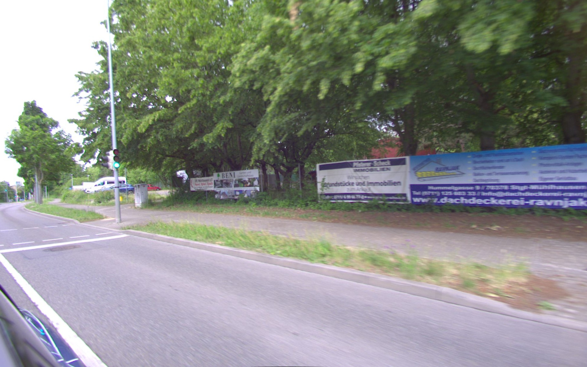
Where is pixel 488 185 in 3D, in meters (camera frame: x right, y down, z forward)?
(5.78, 0.07, 8.83)

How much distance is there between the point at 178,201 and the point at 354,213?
531 inches

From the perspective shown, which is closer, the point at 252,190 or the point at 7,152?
the point at 252,190

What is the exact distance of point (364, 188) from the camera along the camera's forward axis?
11466 mm

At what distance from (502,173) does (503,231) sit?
7.18 feet

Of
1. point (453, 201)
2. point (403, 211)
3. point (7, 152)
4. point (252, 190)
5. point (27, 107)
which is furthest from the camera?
point (27, 107)

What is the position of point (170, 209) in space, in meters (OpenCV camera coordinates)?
(-7.13, 1.56, 18.33)

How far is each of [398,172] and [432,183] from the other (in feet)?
3.84

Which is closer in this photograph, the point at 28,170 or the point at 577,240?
the point at 577,240

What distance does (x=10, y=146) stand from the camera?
29.2 metres

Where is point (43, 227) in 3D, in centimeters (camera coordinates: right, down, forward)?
(-1144, 206, 1423)

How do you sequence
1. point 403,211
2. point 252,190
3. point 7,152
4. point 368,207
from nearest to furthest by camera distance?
point 403,211 → point 368,207 → point 252,190 → point 7,152

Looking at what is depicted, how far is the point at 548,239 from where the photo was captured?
6215 mm

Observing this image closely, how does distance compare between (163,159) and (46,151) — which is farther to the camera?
(46,151)

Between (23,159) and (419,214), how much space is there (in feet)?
120

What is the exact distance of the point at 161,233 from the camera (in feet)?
32.5

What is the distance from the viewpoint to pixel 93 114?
15.3 metres

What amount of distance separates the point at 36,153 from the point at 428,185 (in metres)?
35.5

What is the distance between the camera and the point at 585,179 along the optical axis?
748 centimetres

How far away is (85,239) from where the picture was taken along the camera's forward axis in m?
9.84

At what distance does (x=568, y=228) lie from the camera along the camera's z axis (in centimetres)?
688

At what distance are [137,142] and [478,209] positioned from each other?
53.2 feet

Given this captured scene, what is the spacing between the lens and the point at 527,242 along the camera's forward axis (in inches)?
243
